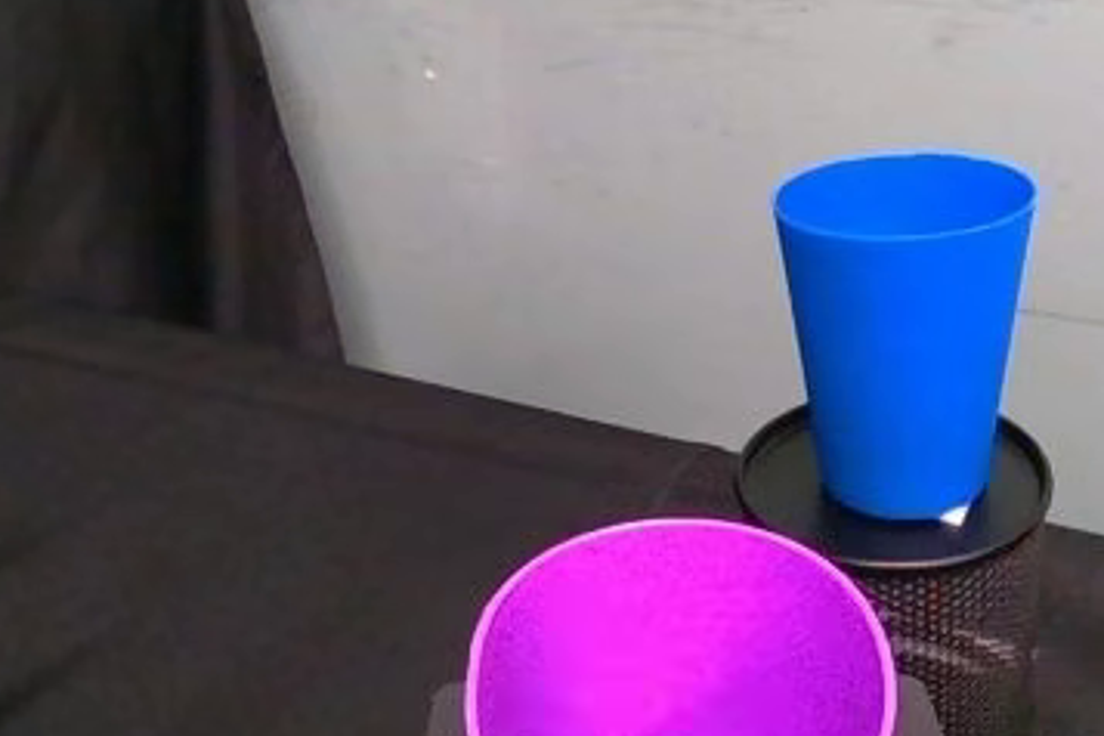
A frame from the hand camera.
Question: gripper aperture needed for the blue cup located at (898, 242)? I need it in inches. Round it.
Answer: 2

